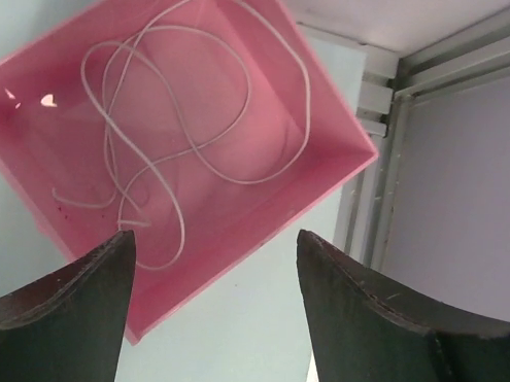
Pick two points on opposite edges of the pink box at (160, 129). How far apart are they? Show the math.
Actual span ≈ 16.6 cm
Edges: (36, 219), (298, 30)
Apparent span = √((298 - 36)² + (219 - 30)²) = 323 px
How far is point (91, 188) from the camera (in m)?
0.261
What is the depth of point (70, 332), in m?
0.084
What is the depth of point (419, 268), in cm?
31.0
